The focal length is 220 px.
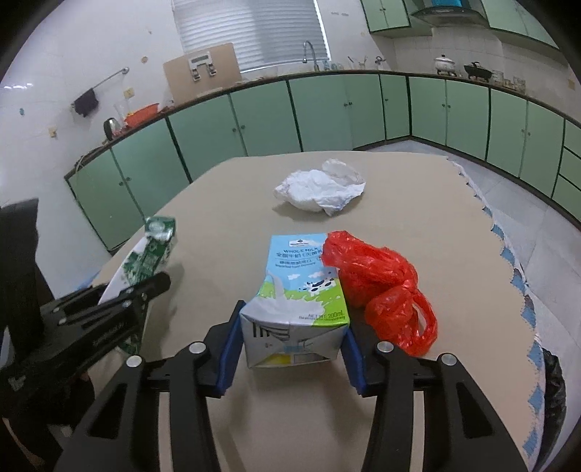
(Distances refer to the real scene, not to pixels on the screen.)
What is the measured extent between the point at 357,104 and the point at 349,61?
2.727 feet

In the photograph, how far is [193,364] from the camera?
6.6 cm

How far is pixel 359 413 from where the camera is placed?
98 mm

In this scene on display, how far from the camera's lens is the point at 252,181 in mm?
387

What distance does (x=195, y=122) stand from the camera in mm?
1210

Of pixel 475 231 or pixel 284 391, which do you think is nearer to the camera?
pixel 284 391

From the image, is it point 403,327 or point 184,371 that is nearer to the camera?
point 184,371

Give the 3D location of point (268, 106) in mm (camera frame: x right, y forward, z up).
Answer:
(-158, 1348, 995)

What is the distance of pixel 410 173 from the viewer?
0.301 meters

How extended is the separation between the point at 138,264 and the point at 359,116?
2.027 meters

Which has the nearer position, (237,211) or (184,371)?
(184,371)

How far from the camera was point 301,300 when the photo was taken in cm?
10.8

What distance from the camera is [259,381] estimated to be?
128 millimetres

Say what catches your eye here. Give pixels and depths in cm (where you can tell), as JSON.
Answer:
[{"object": "black bin", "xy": [552, 392]}, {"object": "blue whole milk carton", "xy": [298, 291], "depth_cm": 11.4}, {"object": "red plastic bag", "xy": [381, 287], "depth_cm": 12.1}, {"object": "green carton", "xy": [145, 261], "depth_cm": 16.8}]

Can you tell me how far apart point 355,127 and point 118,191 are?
1.958m

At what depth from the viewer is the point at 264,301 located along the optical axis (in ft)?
0.355

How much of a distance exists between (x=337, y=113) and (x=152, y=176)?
4.895ft

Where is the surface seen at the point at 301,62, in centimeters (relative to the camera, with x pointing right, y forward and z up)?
(9.6, 143.5, 159.9)
